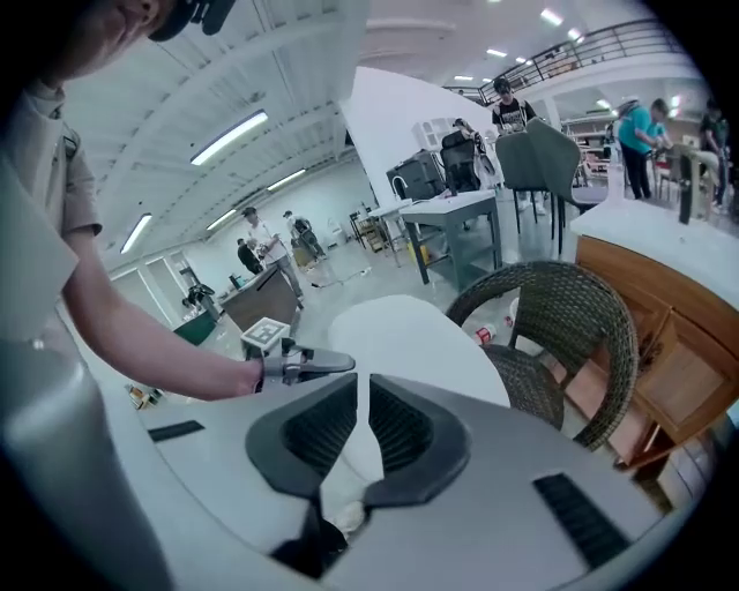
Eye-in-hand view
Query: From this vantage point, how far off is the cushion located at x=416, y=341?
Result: 0.30 m.
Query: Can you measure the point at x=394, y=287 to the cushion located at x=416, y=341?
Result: 1.70 m.
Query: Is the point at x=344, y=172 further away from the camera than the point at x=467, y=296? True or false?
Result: True.
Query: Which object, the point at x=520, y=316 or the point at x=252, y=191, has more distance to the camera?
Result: The point at x=252, y=191.
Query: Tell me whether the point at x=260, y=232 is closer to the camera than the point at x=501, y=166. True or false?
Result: False.
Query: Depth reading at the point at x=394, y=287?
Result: 1.98 m.
